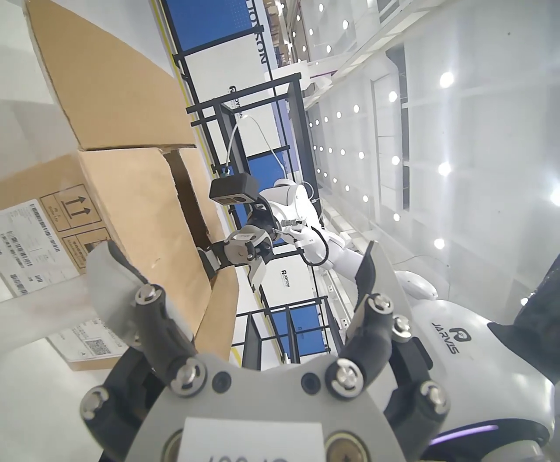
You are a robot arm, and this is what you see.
(1) Which one is more distant from the lens: the spot at <382, 130> or the spot at <264, 34>?
Solution: the spot at <382, 130>
(2) Seen from the camera, which is farther off, the spot at <343, 34> or the spot at <356, 88>?
Solution: the spot at <356, 88>
(3) Now determine: the spot at <462, 127> or the spot at <302, 36>, which is farther from the camera?
Solution: the spot at <302, 36>
(4) Depth to the spot at <75, 249>, please. Answer in m.
Solution: 0.18 m
